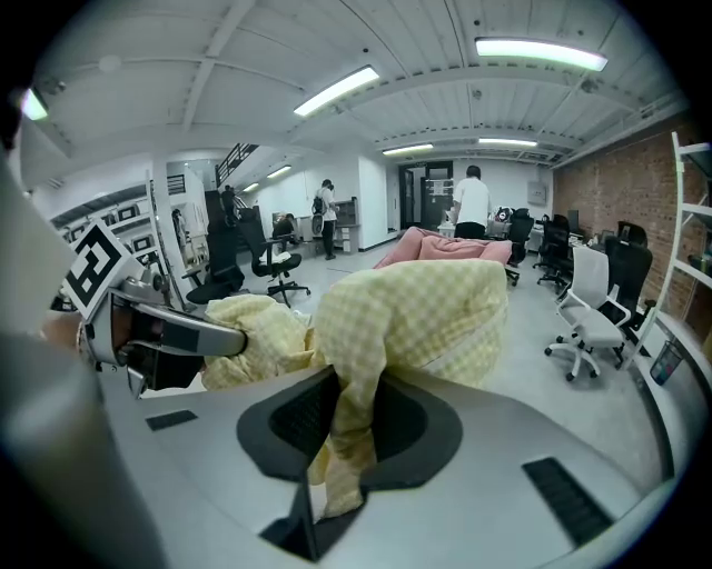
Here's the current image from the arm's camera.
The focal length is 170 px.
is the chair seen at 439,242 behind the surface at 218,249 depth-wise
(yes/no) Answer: No
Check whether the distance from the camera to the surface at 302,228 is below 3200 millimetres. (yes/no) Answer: No
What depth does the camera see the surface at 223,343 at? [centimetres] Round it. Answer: 13 centimetres
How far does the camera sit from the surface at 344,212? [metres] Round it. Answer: 3.95 metres
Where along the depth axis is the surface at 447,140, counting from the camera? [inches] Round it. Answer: 122 inches
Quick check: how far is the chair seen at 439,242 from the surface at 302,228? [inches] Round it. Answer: 184 inches
